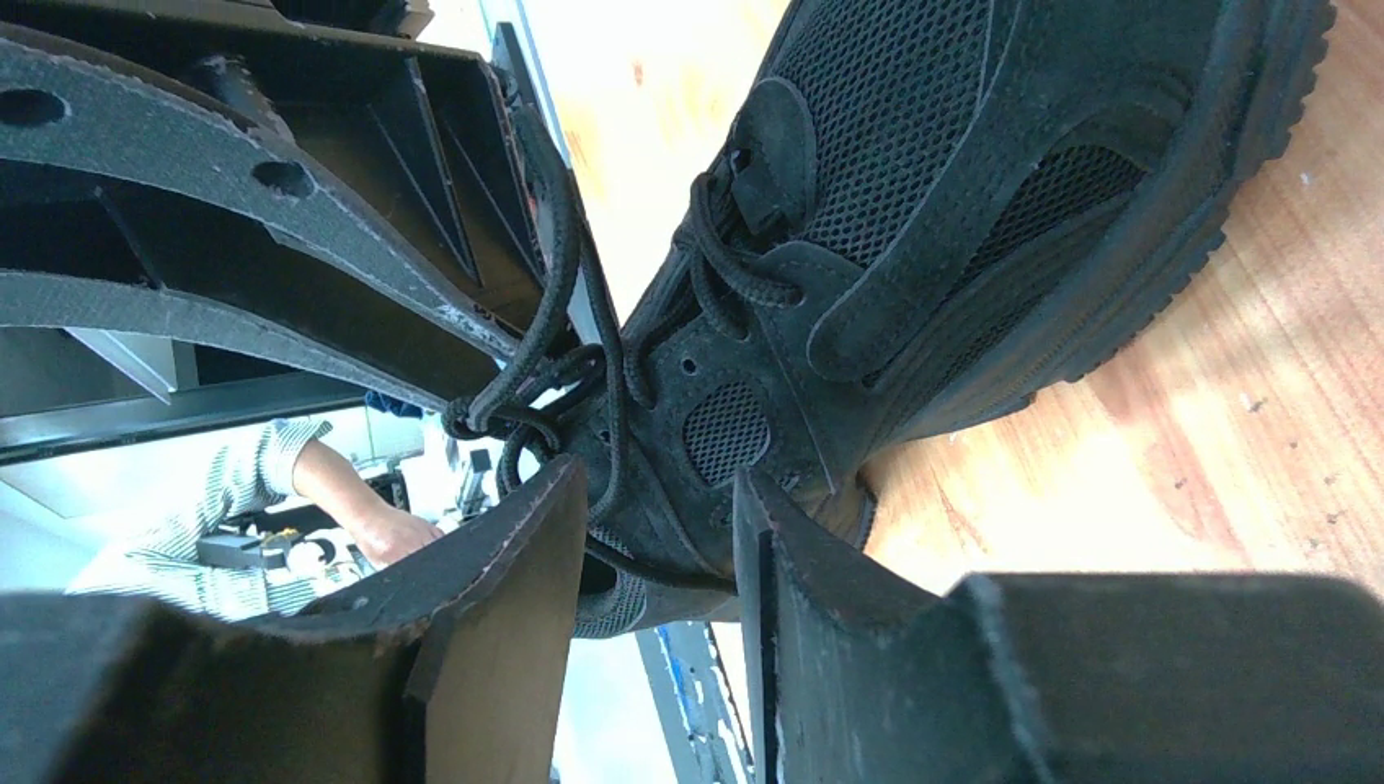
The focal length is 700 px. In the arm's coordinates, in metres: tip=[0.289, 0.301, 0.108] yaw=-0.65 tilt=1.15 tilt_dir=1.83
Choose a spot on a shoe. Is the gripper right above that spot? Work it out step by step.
Shoe: pixel (988, 159)
Spot straight below the gripper: (968, 402)
Offset right in the picture: about 0.048 m
Offset up in the picture: about 0.063 m
Picture right, in the arm's axes = (cos(yaw), sin(yaw)) = (cos(-0.65), sin(-0.65)) = (0.796, -0.605)
Picture up, in the arm's axes = (-sin(yaw), cos(yaw)) = (0.605, 0.796)
Move = offset right * picture right + offset up * picture up = 0.048 * (0.796, -0.605) + 0.063 * (0.605, 0.796) = (0.076, 0.021) m
New position = tip + move = (0.289, 0.301) + (0.076, 0.021) = (0.365, 0.322) m
Distance to move = sqrt(0.076^2 + 0.021^2) = 0.079 m
Lined up (within 0.02 m)? 0.079 >= 0.02, so no
